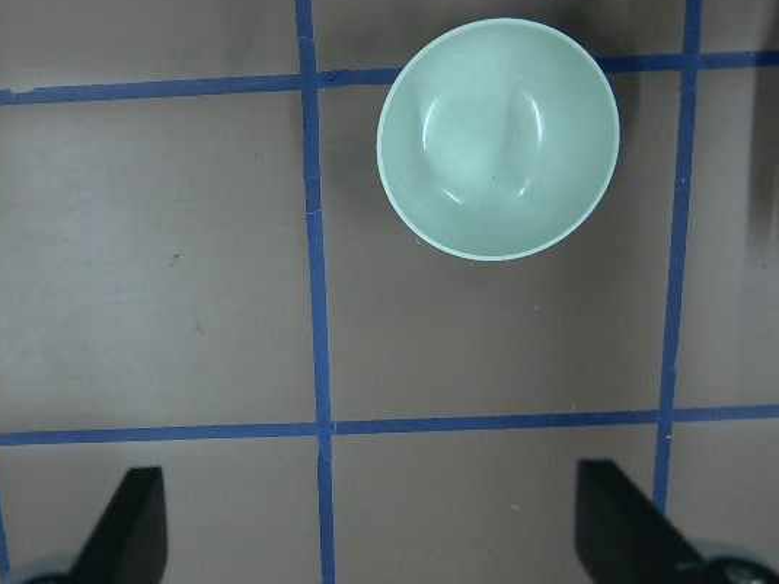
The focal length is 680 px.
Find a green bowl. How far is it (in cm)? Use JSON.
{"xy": [498, 128], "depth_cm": 42.6}
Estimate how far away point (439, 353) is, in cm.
46.4
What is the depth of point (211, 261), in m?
0.452
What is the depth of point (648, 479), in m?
0.483
